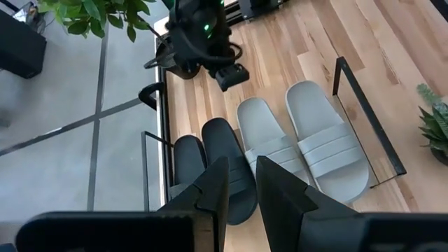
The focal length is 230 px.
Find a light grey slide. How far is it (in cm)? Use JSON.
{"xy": [330, 148], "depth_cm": 40.3}
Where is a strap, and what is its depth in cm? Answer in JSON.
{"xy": [276, 149], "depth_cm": 44.5}
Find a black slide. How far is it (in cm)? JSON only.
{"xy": [221, 145], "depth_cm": 52.4}
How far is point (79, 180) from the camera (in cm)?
204.8
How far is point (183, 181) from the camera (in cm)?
52.3
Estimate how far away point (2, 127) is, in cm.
286.4
